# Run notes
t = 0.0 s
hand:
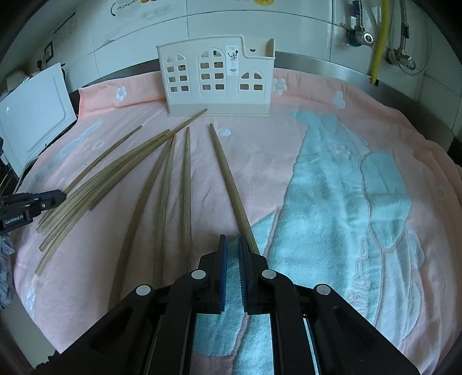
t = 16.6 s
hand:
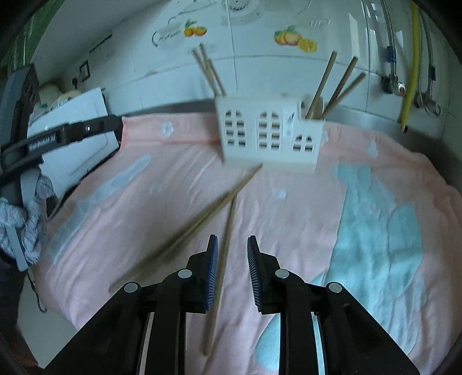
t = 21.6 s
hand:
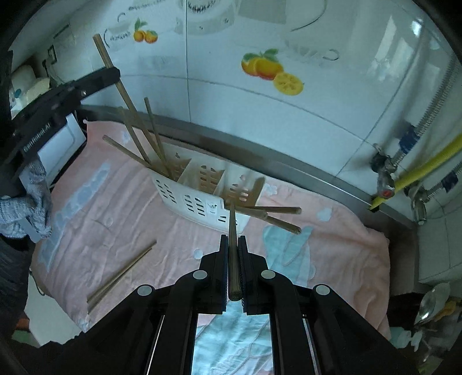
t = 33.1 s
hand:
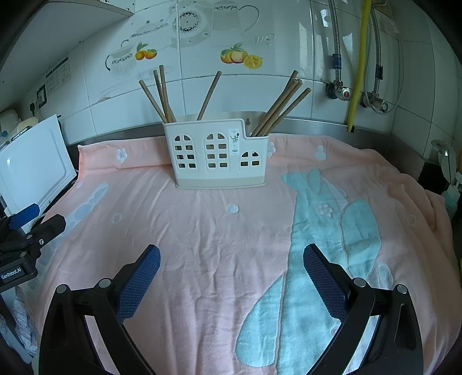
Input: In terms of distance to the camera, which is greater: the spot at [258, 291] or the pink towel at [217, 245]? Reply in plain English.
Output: I'd go with the pink towel at [217, 245].
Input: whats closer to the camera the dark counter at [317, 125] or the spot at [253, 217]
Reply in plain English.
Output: The spot at [253, 217].
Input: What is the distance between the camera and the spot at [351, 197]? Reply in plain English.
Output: Close to 32.1 centimeters.
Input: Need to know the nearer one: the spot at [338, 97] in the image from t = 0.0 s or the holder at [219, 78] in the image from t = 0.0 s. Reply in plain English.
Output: That would be the holder at [219, 78] in the image from t = 0.0 s.
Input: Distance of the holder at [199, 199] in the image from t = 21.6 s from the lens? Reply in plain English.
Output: Approximately 27.2 centimeters.
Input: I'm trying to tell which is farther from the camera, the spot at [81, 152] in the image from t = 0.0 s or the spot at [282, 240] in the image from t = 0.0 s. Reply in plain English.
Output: The spot at [81, 152] in the image from t = 0.0 s, I'd say.
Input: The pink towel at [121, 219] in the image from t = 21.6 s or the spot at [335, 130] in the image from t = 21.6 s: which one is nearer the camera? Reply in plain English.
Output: The spot at [335, 130] in the image from t = 21.6 s is the nearer one.
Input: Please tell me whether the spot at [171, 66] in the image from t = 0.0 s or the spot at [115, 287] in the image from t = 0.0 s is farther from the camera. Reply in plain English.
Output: The spot at [171, 66] in the image from t = 0.0 s, by depth.
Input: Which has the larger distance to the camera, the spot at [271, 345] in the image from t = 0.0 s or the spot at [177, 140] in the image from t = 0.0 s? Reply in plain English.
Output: I'd go with the spot at [177, 140] in the image from t = 0.0 s.
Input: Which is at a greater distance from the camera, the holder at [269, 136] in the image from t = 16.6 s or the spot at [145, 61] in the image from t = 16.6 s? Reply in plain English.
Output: That's the spot at [145, 61] in the image from t = 16.6 s.
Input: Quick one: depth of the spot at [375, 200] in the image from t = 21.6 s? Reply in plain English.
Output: Estimated at 30.0 centimeters.
